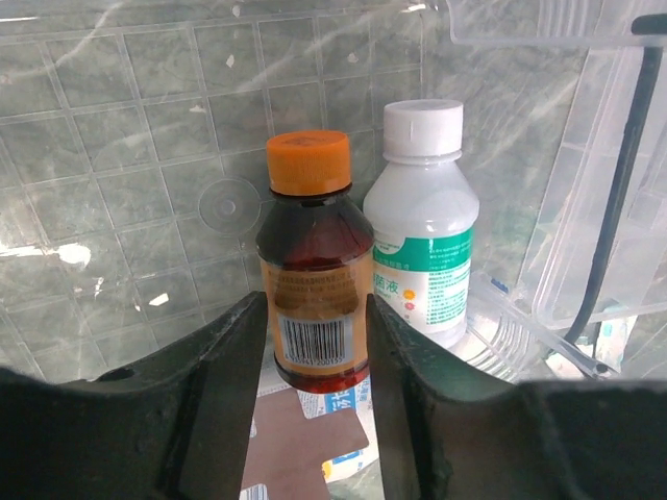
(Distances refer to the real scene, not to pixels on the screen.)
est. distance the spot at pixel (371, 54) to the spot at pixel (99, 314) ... 15.1 centimeters
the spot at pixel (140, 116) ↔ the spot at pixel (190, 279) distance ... 6.7 centimeters
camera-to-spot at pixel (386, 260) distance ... 16.1 centimeters
